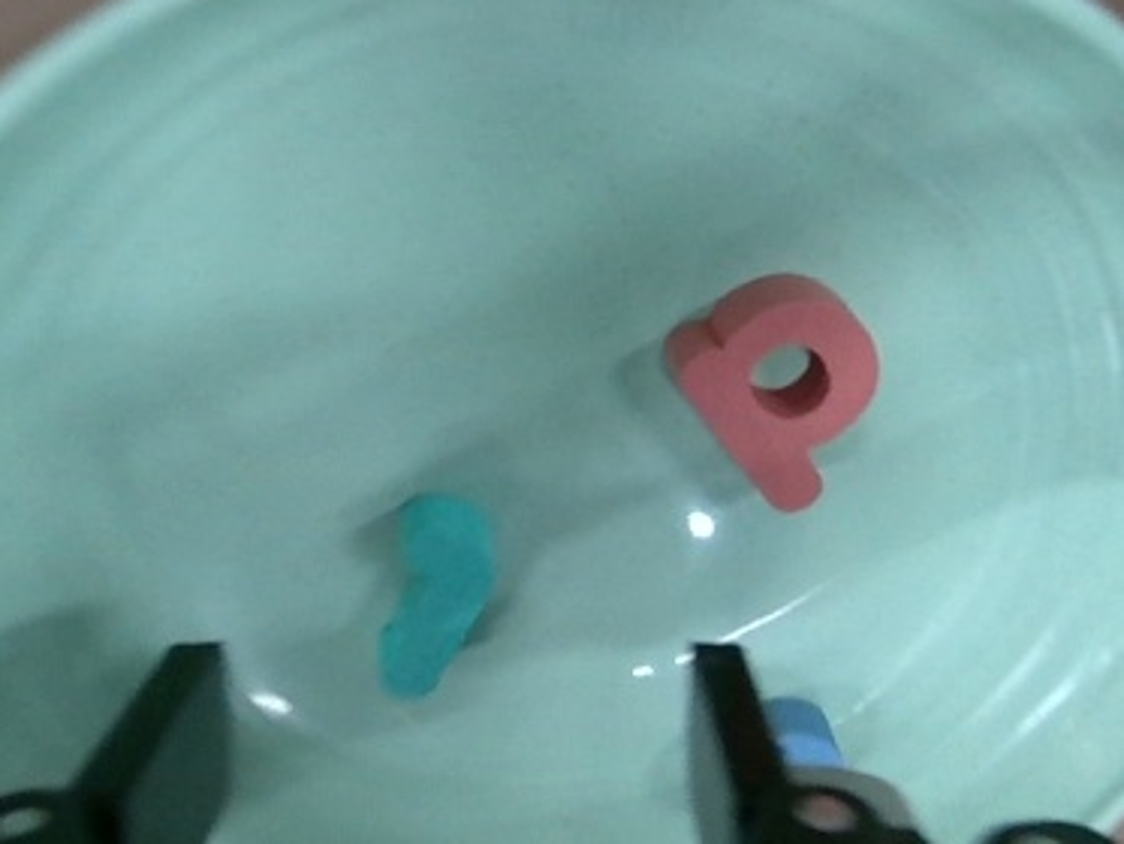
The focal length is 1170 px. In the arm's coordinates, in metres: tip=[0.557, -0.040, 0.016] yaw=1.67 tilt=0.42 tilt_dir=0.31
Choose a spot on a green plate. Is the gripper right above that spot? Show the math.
Green plate: at (10, 212)
Going straight down, the gripper lands at: (455, 657)
Gap right in the picture ≈ -0.045 m
Gap up in the picture ≈ 0.078 m
Picture right, in the arm's axes = (cos(yaw), sin(yaw)) = (cos(1.67), sin(1.67)) = (-0.099, 0.995)
Picture up, in the arm's axes = (-sin(yaw), cos(yaw)) = (-0.995, -0.099)
Move = gap right × picture right + gap up × picture up = -0.045 × (-0.099, 0.995) + 0.078 × (-0.995, -0.099) = (-0.073, -0.052) m
New position = tip + move = (0.557, -0.040) + (-0.073, -0.052) = (0.484, -0.092) m
Length of the move = √((-0.073)² + (-0.052)²) = 0.090 m
Lined up (within 0.02 m)? 0.090 ≥ 0.02, so no
